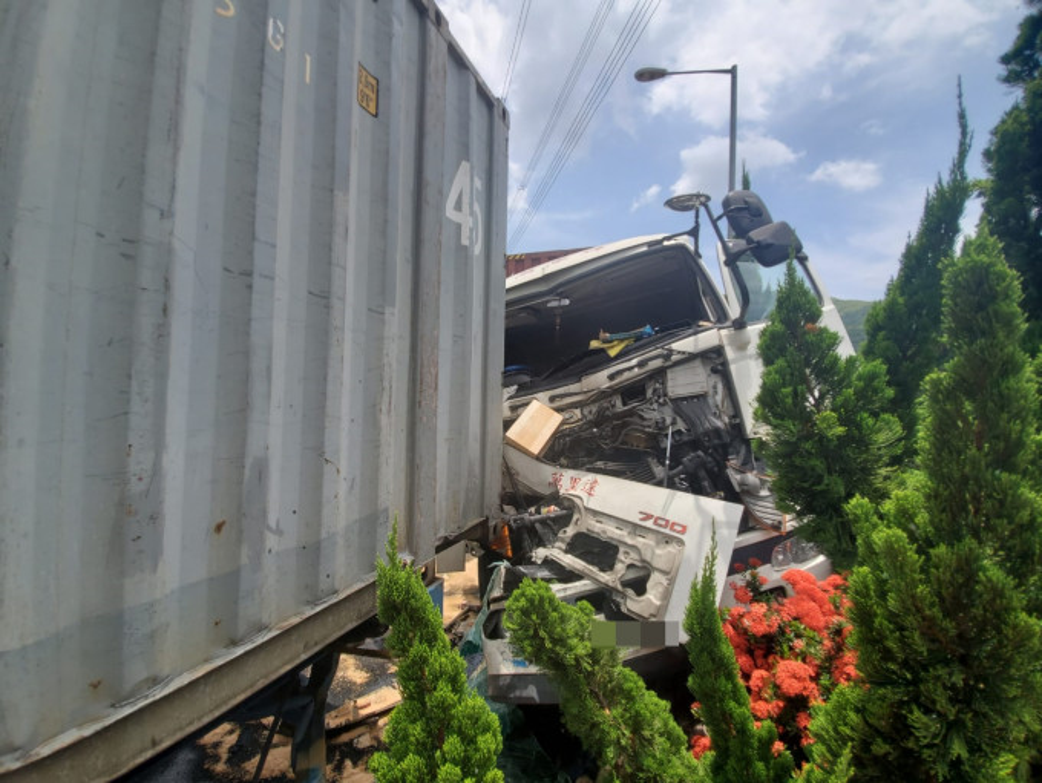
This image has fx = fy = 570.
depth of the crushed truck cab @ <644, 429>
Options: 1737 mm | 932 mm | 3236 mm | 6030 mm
3236 mm
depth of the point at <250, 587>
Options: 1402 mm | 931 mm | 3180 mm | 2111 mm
1402 mm
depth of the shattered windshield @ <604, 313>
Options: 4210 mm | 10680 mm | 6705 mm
4210 mm
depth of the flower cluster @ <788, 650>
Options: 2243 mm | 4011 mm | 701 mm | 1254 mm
2243 mm
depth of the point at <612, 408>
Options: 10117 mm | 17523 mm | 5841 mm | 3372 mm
3372 mm
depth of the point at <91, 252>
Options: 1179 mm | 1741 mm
1179 mm
